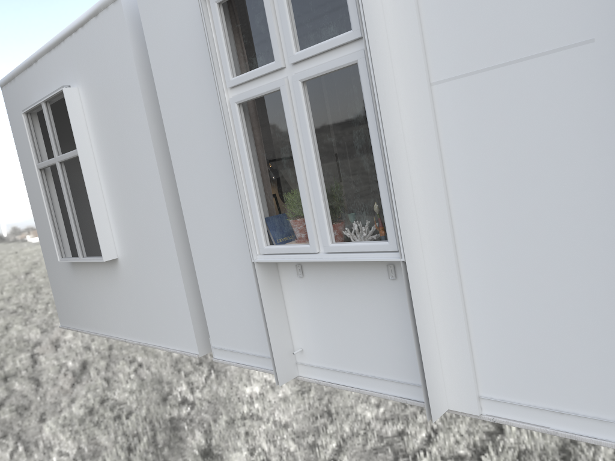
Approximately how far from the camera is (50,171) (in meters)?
5.40

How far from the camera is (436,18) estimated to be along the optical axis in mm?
2247

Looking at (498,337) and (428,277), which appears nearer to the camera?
(498,337)

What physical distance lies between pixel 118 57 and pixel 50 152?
2657 mm

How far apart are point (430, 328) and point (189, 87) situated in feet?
7.19

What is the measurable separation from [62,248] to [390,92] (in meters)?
4.25

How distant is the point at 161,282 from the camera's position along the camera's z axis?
4.33 meters

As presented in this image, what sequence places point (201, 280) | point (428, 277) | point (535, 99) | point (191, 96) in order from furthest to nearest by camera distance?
1. point (201, 280)
2. point (191, 96)
3. point (428, 277)
4. point (535, 99)

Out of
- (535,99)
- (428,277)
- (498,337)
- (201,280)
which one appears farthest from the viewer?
(201,280)

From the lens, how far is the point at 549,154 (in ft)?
6.74

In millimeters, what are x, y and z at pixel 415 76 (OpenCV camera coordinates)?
(476, -669, 2340)

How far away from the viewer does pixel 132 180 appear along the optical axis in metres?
4.30

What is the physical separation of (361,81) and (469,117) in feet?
1.67

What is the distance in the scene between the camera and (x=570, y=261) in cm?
209

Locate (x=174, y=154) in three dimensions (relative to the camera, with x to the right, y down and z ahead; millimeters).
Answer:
(-951, -530, 3806)

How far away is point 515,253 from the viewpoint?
223cm

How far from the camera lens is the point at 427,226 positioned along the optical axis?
2.47 m

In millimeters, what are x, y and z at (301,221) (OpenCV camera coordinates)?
(-31, -41, 2900)

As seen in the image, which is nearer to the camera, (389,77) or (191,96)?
(389,77)

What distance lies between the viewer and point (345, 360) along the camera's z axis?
3.06 metres

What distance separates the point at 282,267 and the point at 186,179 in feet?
3.43

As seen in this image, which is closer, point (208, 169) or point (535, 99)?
point (535, 99)

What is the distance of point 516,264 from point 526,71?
78 centimetres
